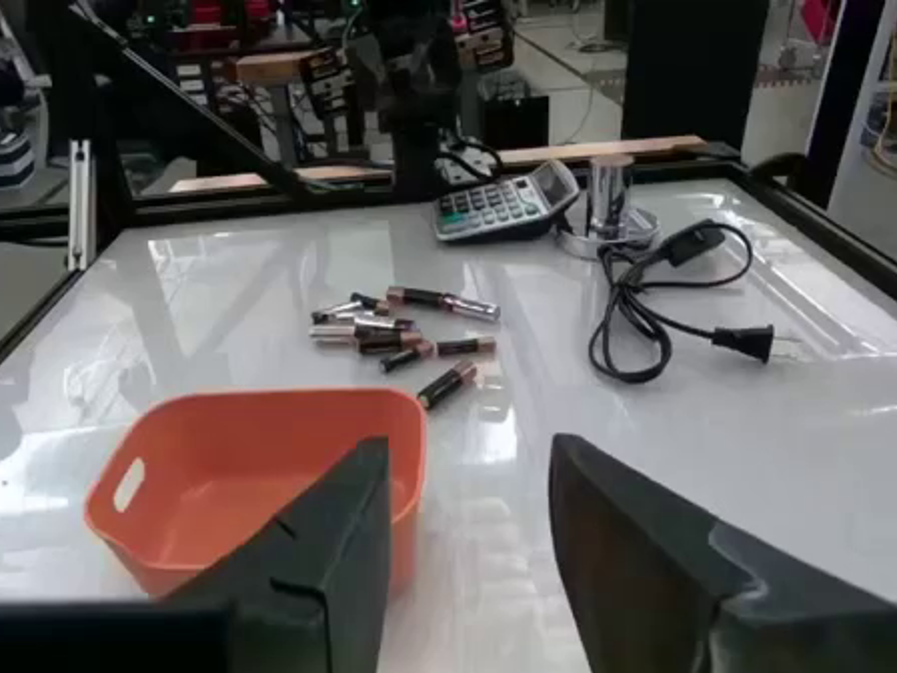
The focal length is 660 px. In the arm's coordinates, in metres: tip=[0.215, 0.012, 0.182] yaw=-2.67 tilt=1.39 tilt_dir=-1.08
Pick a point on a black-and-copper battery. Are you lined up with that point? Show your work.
Black-and-copper battery: at (463, 373)
Going straight down, the gripper lands: below the image
Gap right in the image: about 0.005 m
Gap up in the image: about 0.288 m
Image right, in the arm's axes = (cos(yaw), sin(yaw)) = (cos(-2.67), sin(-2.67)) = (-0.891, -0.454)
Image up, in the arm's axes = (-sin(yaw), cos(yaw)) = (0.454, -0.891)
Move = gap right * image right + gap up * image up = 0.005 * (-0.891, -0.454) + 0.288 * (0.454, -0.891) = (0.126, -0.259) m
Target = tip + move = (0.215, 0.012) + (0.126, -0.259) = (0.341, -0.247) m
Distance to move = sqrt(0.126^2 + (-0.259)^2) = 0.288 m
Lined up (within 0.02 m)? 0.288 >= 0.02, so no
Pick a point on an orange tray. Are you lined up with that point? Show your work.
Orange tray: at (223, 453)
Going straight down, the gripper lands: below the image
Gap right in the image: about -0.134 m
Gap up in the image: about 0.205 m
Image right, in the arm's axes = (cos(yaw), sin(yaw)) = (cos(-2.67), sin(-2.67)) = (-0.891, -0.454)
Image up, in the arm's axes = (-sin(yaw), cos(yaw)) = (0.454, -0.891)
Move = gap right * image right + gap up * image up = -0.134 * (-0.891, -0.454) + 0.205 * (0.454, -0.891) = (0.212, -0.122) m
Target = tip + move = (0.215, 0.012) + (0.212, -0.122) = (0.427, -0.110) m
Distance to move = sqrt(0.212^2 + (-0.122)^2) = 0.245 m
Lined up (within 0.02 m)? 0.245 >= 0.02, so no
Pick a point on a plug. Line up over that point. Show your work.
Plug: at (751, 341)
Going straight down, the gripper lands: below the image
Gap right in the image: about 0.196 m
Gap up in the image: about 0.293 m
Image right, in the arm's axes = (cos(yaw), sin(yaw)) = (cos(-2.67), sin(-2.67)) = (-0.891, -0.454)
Image up, in the arm's axes = (-sin(yaw), cos(yaw)) = (0.454, -0.891)
Move = gap right * image right + gap up * image up = 0.196 * (-0.891, -0.454) + 0.293 * (0.454, -0.891) = (-0.042, -0.350) m
Target = tip + move = (0.215, 0.012) + (-0.042, -0.350) = (0.173, -0.338) m
Distance to move = sqrt((-0.042)^2 + (-0.350)^2) = 0.353 m
Lined up already (within 0.02 m)? 0.353 >= 0.02, so no
